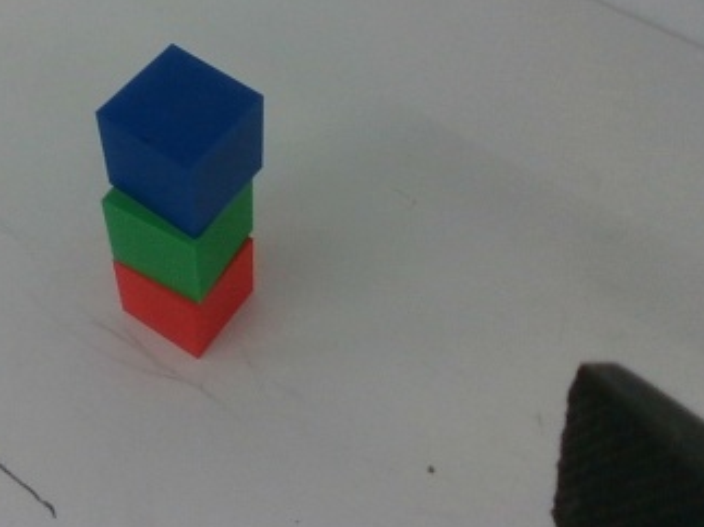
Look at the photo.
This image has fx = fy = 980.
Query: Distance the end effector must still advance to come level with the tower at (177, 212)? Tell me briefly.
Result: 283 millimetres from the fingertips.
Query: Find the left/right offset of the tower at (177, 212) relative to the tips of the gripper. Tell me briefly.
Result: For the tower at (177, 212): 24 millimetres left.
